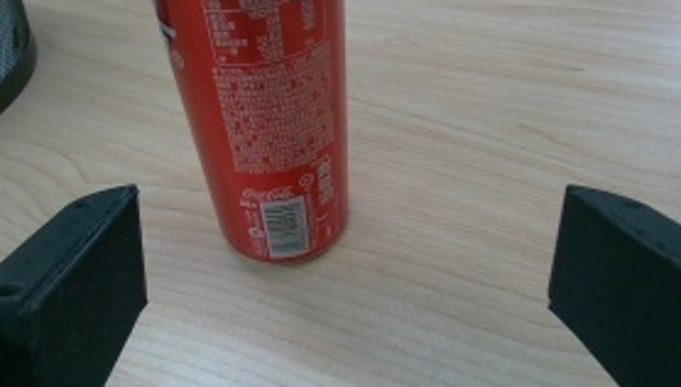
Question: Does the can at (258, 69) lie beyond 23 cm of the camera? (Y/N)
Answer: N

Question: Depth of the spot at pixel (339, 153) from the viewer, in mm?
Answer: Approximately 193 mm.

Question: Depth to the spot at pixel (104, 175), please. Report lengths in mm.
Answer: It's about 263 mm away.

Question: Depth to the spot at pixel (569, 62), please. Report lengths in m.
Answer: 0.313 m.

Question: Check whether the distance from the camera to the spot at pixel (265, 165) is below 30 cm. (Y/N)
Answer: Y

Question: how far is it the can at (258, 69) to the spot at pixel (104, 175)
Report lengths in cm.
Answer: I get 15.3 cm.

